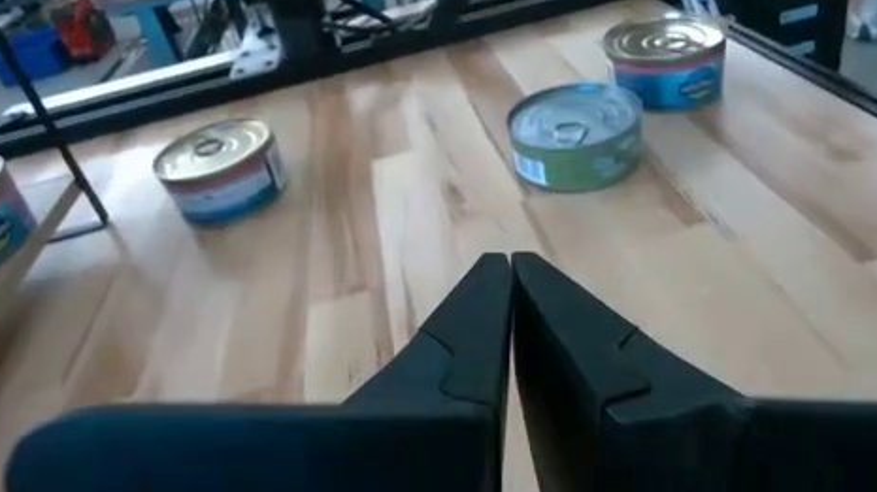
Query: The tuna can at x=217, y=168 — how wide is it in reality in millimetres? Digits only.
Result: 76
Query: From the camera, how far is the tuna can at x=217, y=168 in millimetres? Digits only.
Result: 409
